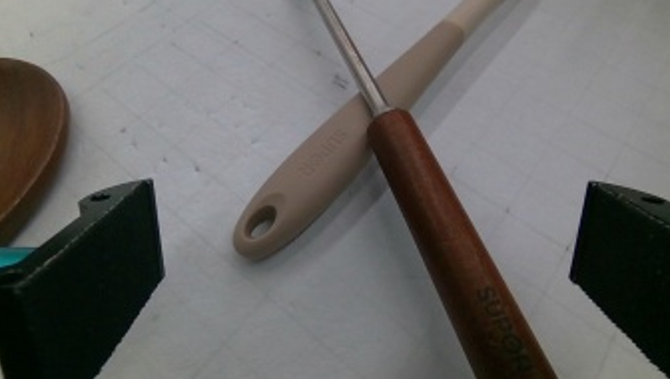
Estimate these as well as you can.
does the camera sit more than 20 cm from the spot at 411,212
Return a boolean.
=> false
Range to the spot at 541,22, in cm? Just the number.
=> 21.9
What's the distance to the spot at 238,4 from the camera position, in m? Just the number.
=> 0.220
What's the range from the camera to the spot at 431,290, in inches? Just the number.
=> 5.8
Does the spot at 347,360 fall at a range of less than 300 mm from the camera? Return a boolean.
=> true
